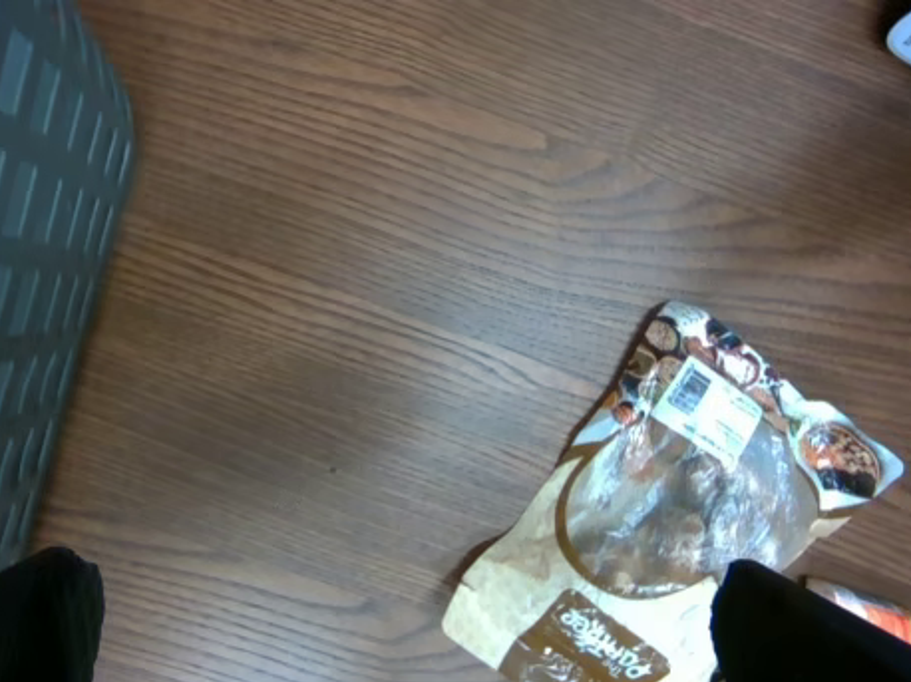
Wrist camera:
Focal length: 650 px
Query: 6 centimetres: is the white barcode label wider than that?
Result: no
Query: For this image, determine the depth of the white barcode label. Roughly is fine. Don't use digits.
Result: thirty-five centimetres
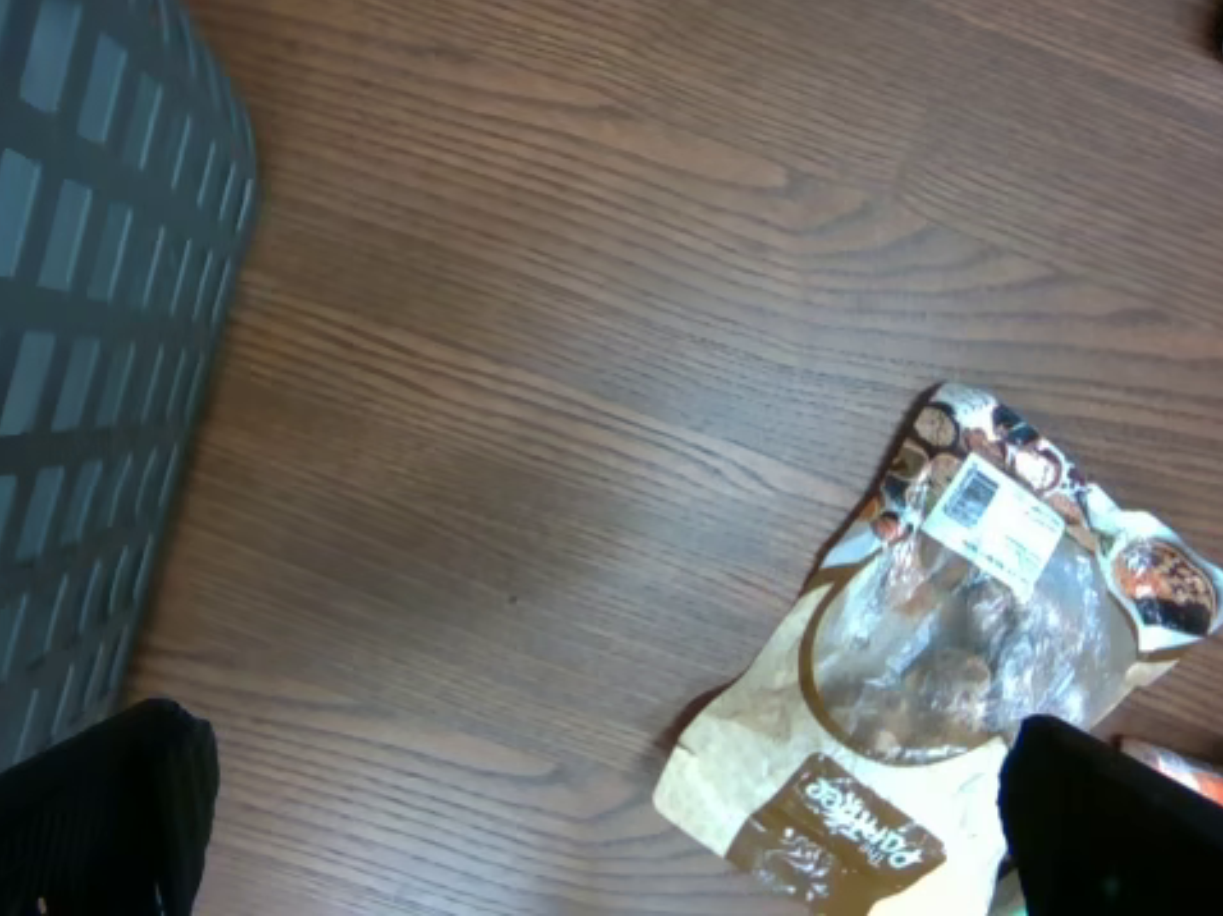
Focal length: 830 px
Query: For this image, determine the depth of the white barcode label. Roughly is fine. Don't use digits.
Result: thirty-five centimetres
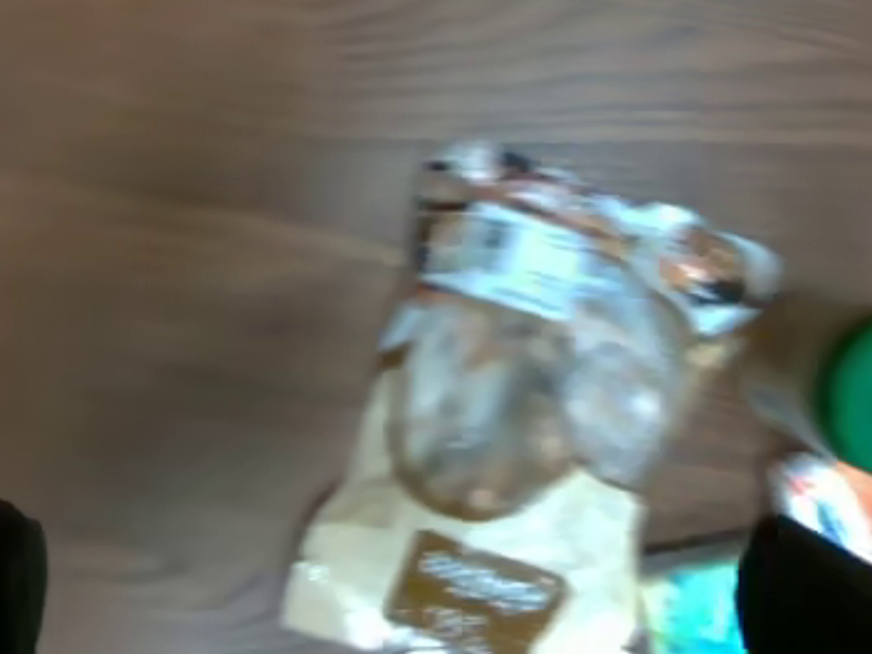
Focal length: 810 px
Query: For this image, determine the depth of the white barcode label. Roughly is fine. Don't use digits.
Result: thirty-four centimetres
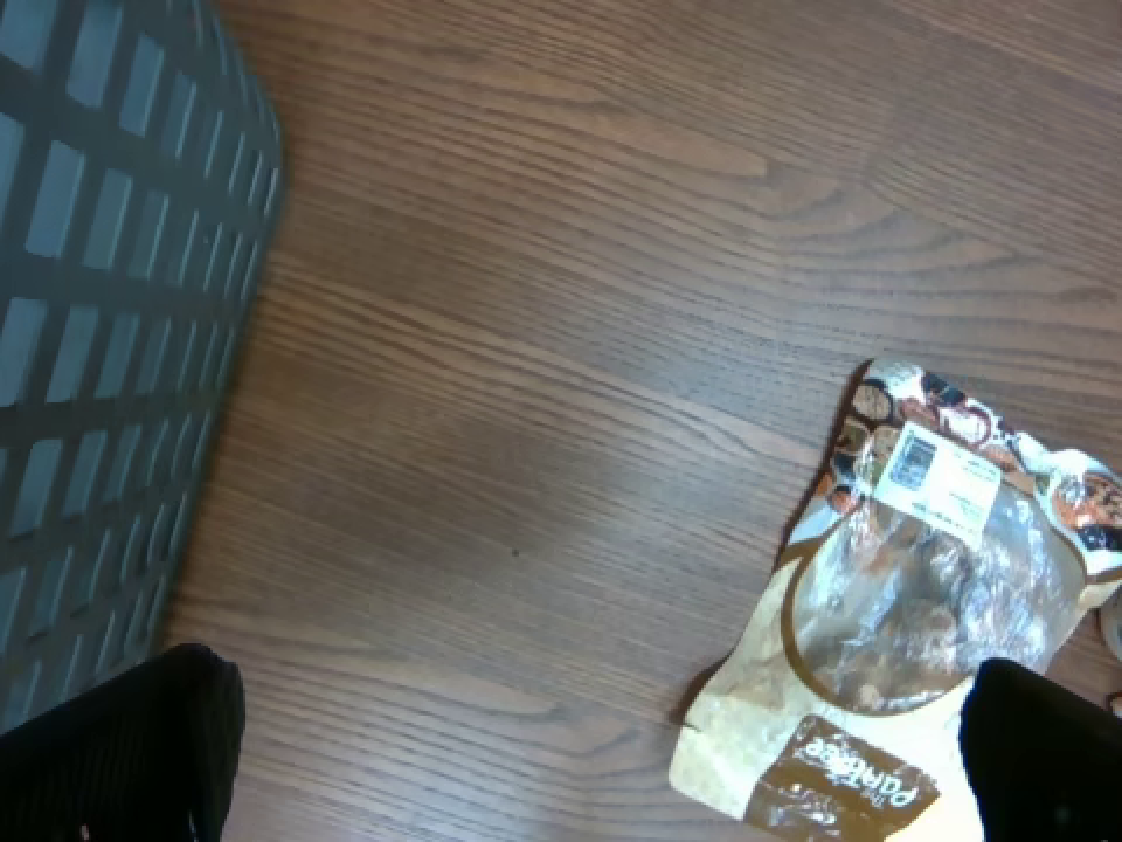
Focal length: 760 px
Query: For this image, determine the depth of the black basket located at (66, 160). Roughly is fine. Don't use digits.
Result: eighteen centimetres
